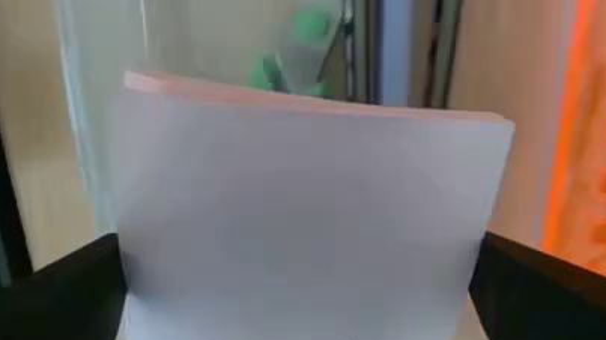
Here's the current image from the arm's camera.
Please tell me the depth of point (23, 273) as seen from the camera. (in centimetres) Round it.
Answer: Approx. 22 centimetres.
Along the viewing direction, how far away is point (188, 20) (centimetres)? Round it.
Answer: Approx. 16 centimetres.
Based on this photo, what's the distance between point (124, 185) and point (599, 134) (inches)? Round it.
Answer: Approx. 5 inches.
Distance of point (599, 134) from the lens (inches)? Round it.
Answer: Approx. 6 inches.
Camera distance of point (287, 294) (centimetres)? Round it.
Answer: Approx. 10 centimetres.
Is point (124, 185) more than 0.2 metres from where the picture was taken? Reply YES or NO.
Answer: NO.
